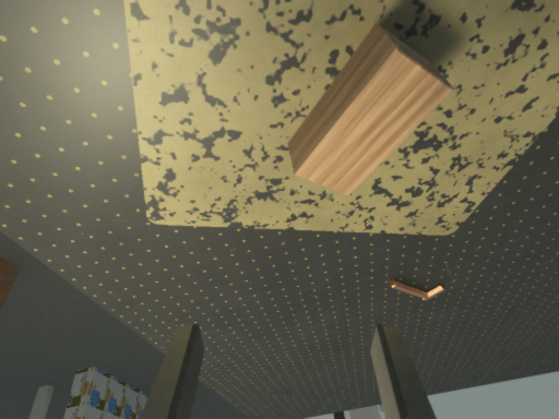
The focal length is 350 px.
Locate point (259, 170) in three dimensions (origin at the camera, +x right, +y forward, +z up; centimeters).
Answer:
(-1.4, 24.4, 2.7)

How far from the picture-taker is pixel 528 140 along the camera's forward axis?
0.833 ft

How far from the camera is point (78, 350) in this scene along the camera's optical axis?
2.137 meters

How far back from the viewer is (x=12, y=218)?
0.825 feet

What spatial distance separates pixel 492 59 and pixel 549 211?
0.198 m

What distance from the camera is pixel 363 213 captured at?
293 mm

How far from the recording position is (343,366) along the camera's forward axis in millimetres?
583

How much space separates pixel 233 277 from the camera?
1.127 feet

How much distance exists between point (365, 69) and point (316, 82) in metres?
0.034

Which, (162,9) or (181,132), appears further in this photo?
(181,132)

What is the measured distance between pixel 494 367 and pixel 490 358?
0.232 feet

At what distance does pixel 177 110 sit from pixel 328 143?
90 mm

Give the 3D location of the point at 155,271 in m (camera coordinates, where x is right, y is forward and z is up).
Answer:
(-0.114, 0.320, -0.057)

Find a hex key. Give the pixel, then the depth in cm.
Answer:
(417, 290), 40.0 cm

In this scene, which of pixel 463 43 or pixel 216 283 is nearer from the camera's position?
pixel 463 43

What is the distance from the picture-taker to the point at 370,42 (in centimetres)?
17.8

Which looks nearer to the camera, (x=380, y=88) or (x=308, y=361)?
(x=380, y=88)

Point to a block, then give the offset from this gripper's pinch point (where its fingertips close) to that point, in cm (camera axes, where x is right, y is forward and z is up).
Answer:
[366,112], offset (4.2, 4.4, 10.1)

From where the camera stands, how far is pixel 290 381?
24.02 inches
